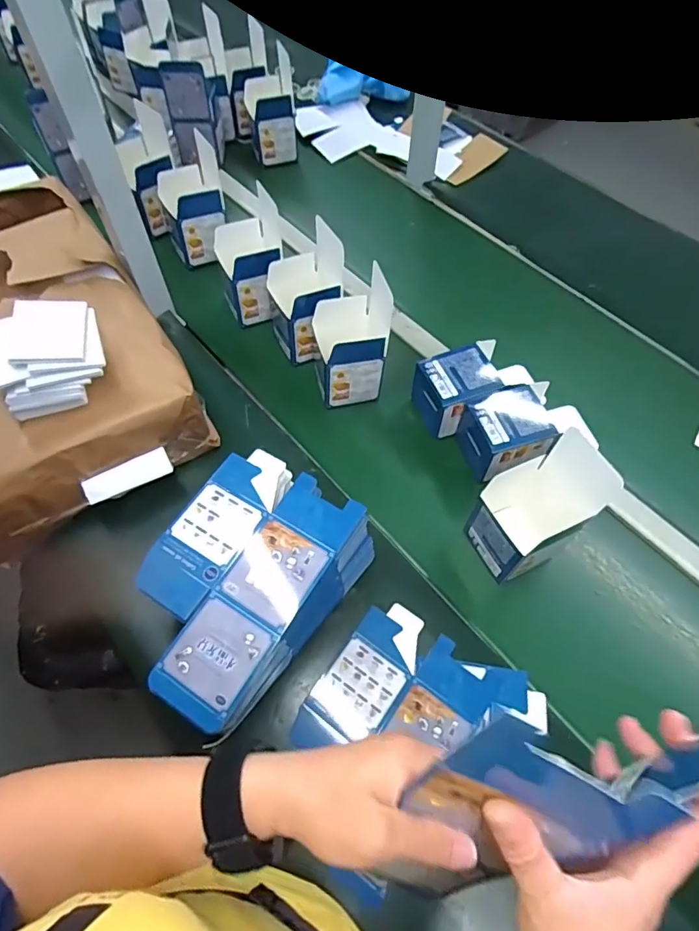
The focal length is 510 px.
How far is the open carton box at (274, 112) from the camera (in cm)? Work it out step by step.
Edge pixels: (277, 41), (288, 163)
Actual size ≈ 24.4 cm
Apparent size = √((288 − 277)² + (163 − 41)²) = 122 px
Depth = focal length × actual size ÷ apparent size = 510 × 24.4 ÷ 122 = 102.0 cm
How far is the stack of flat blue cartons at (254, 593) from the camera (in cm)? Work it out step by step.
Edge pixels: (316, 480), (149, 687)
Actual size ≈ 28.4 cm
Apparent size = √((316 − 149)² + (687 − 480)²) = 266 px
Depth = focal length × actual size ÷ apparent size = 510 × 28.4 ÷ 266 = 54.5 cm
